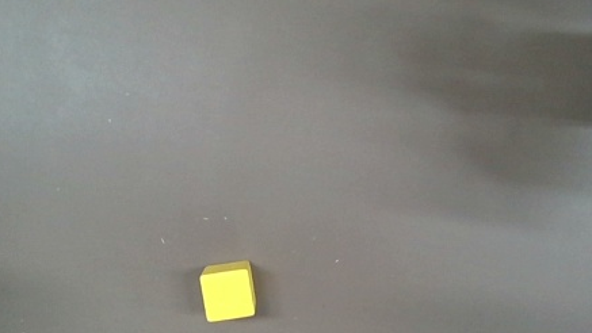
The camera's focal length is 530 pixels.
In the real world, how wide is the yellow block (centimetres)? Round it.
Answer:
5
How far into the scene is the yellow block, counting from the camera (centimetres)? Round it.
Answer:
53
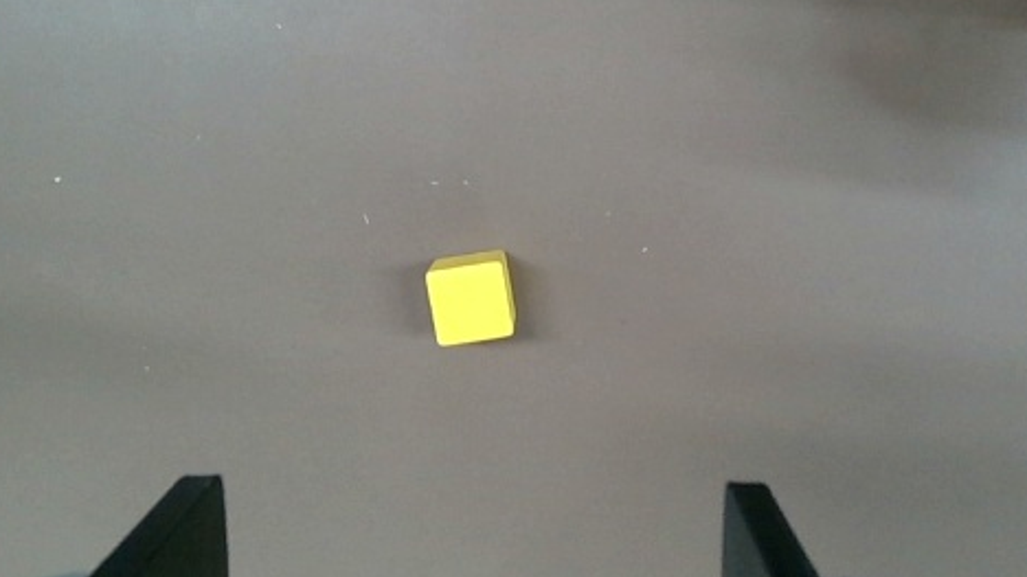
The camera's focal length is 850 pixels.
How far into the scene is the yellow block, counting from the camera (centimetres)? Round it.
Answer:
54
